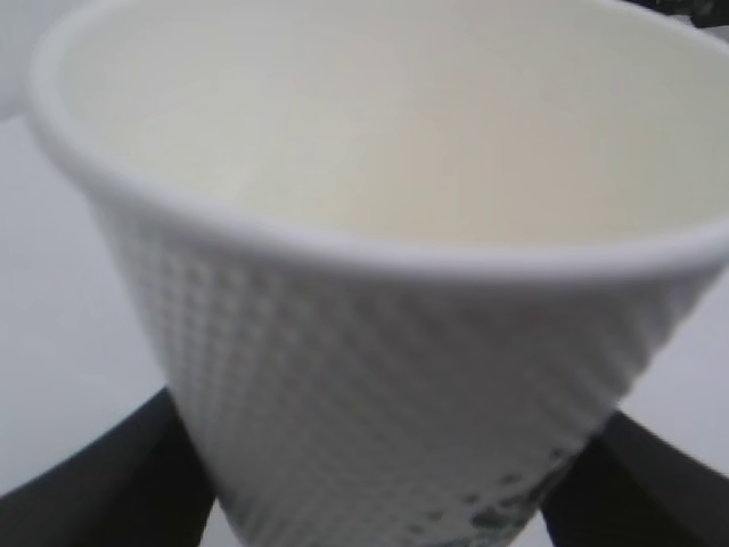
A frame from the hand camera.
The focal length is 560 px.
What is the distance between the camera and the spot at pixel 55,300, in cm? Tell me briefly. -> The z-distance from the camera to the spot at pixel 55,300 is 28.5cm.
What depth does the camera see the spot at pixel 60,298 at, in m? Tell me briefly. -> The estimated depth of the spot at pixel 60,298 from the camera is 0.286m.
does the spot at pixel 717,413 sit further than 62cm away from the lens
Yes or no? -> No
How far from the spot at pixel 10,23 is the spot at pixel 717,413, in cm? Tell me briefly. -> The distance from the spot at pixel 717,413 to the spot at pixel 10,23 is 50.6cm.
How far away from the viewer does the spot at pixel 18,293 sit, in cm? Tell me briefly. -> Looking through the camera, the spot at pixel 18,293 is about 28.6cm away.
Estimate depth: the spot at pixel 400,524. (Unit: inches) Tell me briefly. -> The spot at pixel 400,524 sits 3.0in from the camera.
